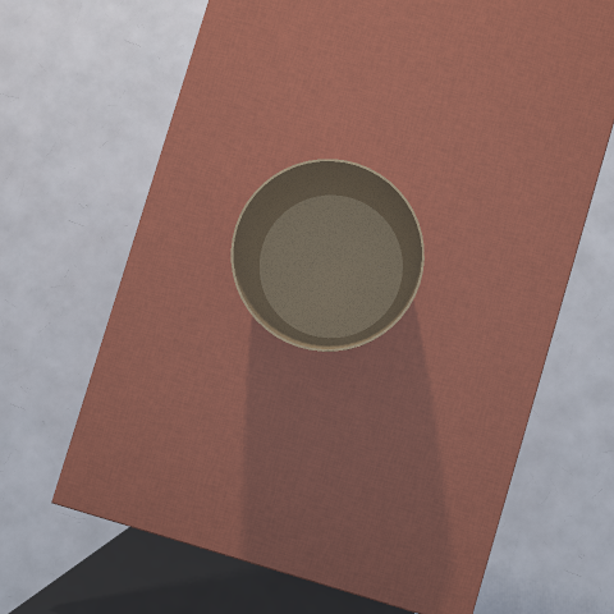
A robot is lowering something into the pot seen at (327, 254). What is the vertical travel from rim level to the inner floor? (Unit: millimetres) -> 131
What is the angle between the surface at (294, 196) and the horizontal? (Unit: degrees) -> 76
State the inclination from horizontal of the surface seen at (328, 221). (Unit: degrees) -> 0
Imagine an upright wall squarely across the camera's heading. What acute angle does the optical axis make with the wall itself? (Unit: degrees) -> 4
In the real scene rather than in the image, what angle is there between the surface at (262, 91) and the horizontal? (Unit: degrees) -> 0
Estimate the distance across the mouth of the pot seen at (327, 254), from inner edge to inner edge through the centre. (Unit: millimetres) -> 205
